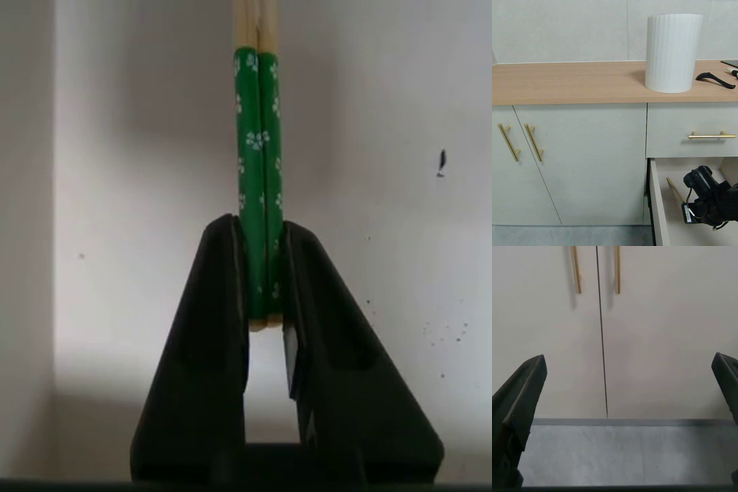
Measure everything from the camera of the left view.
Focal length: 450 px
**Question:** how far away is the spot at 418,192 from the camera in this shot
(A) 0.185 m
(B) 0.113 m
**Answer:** (A) 0.185 m

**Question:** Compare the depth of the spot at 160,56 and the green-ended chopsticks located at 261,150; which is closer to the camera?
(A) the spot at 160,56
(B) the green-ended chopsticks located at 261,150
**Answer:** (B) the green-ended chopsticks located at 261,150

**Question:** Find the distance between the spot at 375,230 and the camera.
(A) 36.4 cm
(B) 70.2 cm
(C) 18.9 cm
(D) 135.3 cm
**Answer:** (C) 18.9 cm

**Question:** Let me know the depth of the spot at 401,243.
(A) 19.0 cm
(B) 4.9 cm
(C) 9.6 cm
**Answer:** (A) 19.0 cm

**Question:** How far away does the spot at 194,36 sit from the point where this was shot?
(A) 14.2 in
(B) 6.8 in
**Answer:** (B) 6.8 in

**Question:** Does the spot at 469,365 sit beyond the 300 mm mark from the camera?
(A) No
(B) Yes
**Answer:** (A) No

